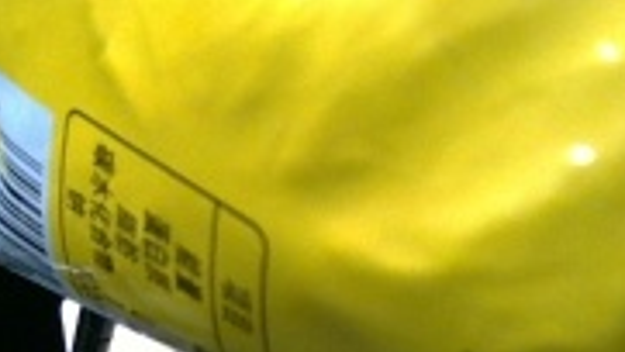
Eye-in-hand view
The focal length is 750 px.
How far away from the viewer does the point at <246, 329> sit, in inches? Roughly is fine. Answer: Approximately 3 in.
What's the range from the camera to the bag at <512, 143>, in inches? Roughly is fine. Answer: I'd estimate 2 in.
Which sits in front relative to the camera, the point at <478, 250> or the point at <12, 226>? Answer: It looks like the point at <478, 250> is nearer.
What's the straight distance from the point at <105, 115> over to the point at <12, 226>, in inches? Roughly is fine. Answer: roughly 1 in
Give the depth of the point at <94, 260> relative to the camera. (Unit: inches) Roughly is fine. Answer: About 3 in from the camera.
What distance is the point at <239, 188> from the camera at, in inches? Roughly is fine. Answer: It's about 3 in away.
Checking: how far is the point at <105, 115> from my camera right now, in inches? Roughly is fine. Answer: That's 3 in.
